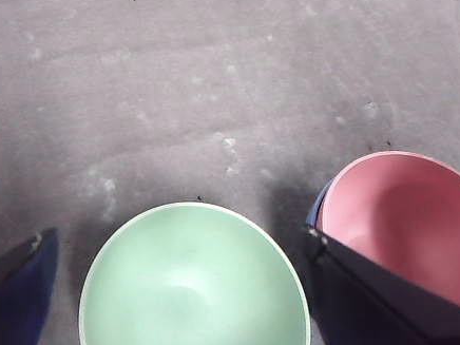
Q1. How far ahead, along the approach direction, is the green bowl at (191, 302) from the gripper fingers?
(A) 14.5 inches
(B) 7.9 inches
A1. (B) 7.9 inches

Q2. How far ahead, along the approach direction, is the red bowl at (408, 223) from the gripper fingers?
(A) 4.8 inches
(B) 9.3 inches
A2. (B) 9.3 inches

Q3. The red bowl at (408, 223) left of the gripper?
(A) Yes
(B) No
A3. (B) No

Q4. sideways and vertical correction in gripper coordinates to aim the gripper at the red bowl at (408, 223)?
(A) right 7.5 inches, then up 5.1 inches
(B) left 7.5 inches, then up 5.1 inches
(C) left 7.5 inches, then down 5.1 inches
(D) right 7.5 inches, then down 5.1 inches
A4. (D) right 7.5 inches, then down 5.1 inches

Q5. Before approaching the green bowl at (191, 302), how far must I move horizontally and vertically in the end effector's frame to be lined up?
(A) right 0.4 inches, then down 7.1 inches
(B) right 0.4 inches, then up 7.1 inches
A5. (A) right 0.4 inches, then down 7.1 inches

